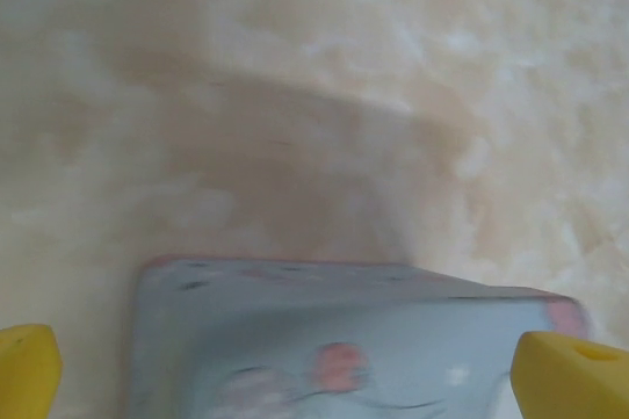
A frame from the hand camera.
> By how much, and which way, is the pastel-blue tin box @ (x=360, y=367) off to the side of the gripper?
Best guess: 16 millimetres right.
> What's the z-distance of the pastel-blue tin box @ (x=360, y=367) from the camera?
Its depth is about 99 millimetres.
